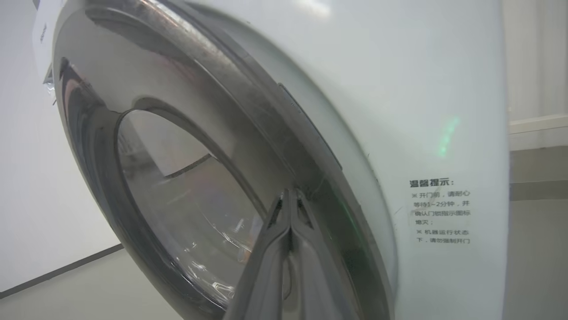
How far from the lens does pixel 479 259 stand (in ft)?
0.347

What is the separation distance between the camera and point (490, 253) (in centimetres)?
10.2

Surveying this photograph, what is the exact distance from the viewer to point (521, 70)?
1.940 ft
